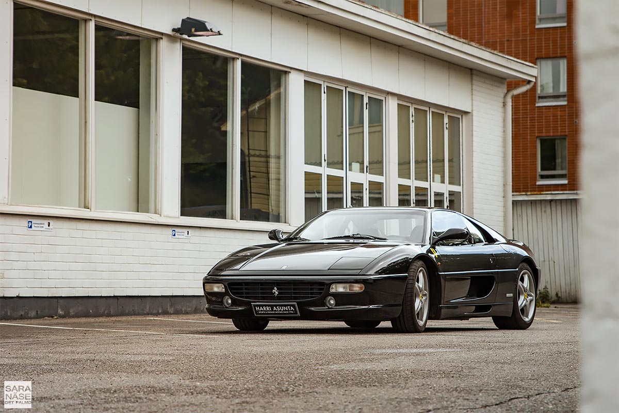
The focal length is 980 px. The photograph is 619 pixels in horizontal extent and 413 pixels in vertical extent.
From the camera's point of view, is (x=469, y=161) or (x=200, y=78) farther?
(x=469, y=161)

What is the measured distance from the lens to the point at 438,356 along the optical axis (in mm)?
6438

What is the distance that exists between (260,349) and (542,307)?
49.9 feet

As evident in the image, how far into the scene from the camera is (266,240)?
17.8 metres

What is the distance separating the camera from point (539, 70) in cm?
4394

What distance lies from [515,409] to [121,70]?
11.8 m

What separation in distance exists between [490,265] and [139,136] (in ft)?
21.8

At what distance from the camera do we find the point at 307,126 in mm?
18859

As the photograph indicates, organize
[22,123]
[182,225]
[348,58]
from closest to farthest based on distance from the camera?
1. [22,123]
2. [182,225]
3. [348,58]

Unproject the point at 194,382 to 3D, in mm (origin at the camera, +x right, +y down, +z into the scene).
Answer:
(-561, 861, 4801)

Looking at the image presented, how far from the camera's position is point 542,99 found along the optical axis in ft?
144

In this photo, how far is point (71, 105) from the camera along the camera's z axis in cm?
1377

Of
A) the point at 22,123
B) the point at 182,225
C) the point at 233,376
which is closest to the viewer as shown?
the point at 233,376

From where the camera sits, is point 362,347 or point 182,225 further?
point 182,225

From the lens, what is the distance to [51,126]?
529 inches

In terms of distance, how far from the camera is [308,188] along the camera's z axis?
18.8 metres

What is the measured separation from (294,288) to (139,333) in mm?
1644

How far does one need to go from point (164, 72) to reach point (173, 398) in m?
11.7

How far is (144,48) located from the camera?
15.2m

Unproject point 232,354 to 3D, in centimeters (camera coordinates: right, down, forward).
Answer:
(-51, 99, 657)

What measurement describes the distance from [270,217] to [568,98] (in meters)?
28.9

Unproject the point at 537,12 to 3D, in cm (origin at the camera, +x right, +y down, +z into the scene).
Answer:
(1010, -859, 4344)

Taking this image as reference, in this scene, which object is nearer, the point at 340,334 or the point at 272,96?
the point at 340,334
